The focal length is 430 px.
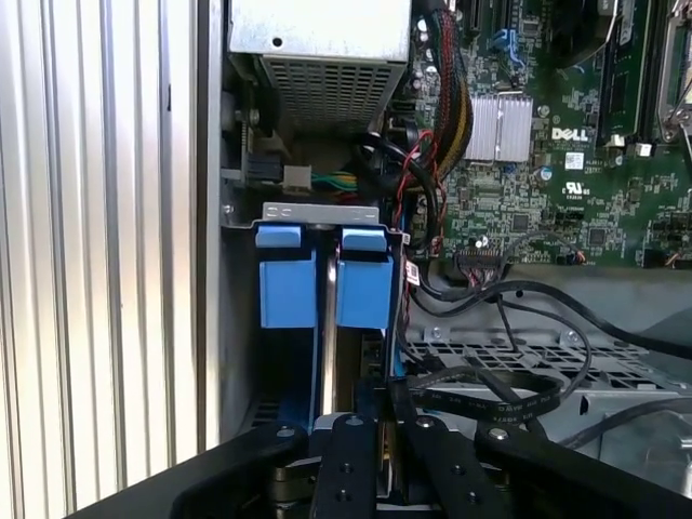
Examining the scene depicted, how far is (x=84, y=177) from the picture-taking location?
30.6 cm

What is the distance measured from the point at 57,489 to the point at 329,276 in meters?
0.315

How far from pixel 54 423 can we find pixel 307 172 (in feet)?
0.928

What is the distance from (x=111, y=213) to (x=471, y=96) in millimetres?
269

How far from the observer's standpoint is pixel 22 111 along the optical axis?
0.299 m

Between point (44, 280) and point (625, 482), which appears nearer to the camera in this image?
point (625, 482)

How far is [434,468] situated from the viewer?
0.276 feet

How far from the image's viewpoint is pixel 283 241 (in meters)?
0.160

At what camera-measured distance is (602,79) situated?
294mm

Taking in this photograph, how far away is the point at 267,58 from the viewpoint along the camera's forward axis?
0.149 metres

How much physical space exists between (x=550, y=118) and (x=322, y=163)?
6.39 inches

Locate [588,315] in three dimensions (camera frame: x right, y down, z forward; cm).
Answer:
(18.0, 3.7, 31.4)

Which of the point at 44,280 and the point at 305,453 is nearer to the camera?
the point at 305,453

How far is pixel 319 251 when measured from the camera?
0.558 ft

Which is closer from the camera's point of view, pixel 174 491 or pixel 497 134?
pixel 174 491

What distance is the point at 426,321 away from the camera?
320mm

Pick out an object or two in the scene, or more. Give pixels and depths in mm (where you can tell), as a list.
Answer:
- case floor (487, 395)
- disk (329, 324): 173 mm

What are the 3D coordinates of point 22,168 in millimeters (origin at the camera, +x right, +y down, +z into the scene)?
(-230, -69, 302)
